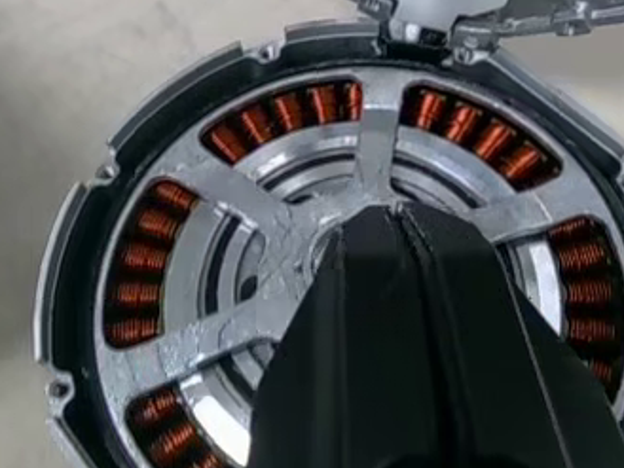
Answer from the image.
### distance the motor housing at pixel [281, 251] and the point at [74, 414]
I'd say 3.6 cm.

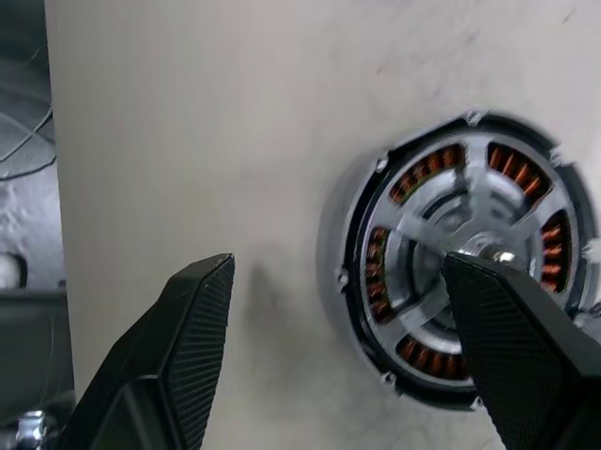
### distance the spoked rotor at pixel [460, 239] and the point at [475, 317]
I'd say 3.2 cm.

